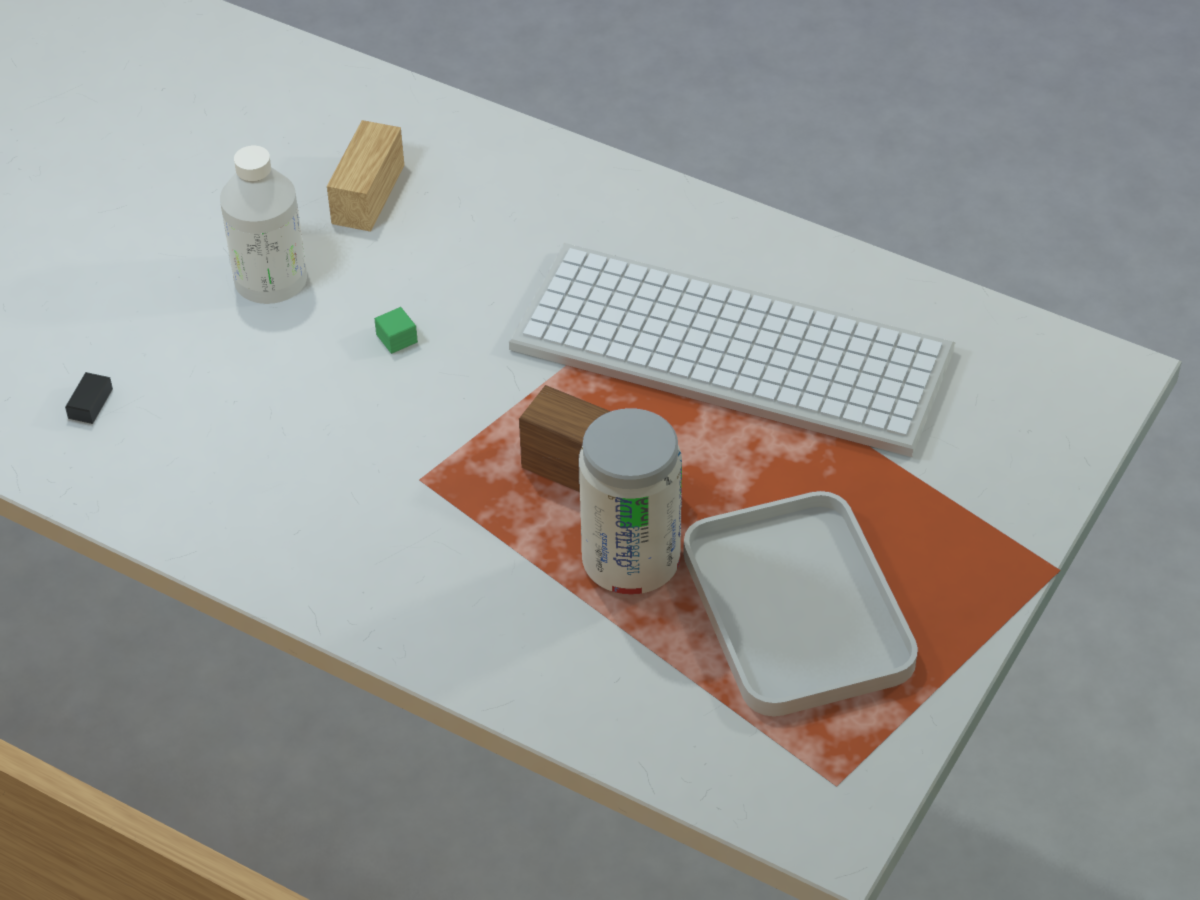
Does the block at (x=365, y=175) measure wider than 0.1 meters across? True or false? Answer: false
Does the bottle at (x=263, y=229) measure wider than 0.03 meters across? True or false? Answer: true
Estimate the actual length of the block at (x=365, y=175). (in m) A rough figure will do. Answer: Somewhere around 0.1 meters.
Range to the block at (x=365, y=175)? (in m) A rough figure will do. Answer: Somewhere near 2.2 meters.
